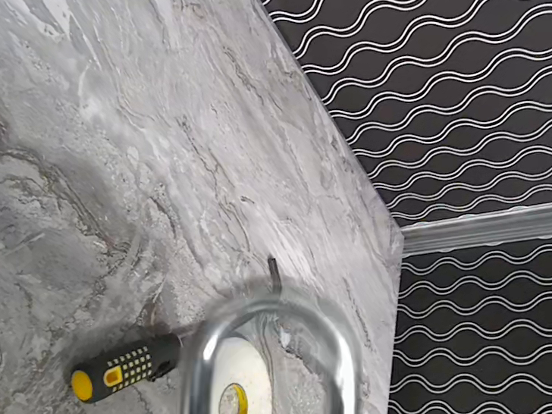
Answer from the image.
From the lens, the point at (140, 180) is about 0.41 meters away.
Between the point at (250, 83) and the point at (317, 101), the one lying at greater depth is the point at (317, 101).
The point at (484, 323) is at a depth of 0.79 meters.
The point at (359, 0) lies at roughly 0.63 meters from the camera.
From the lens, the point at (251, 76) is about 0.57 meters away.
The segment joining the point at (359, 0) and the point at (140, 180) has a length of 0.37 meters.
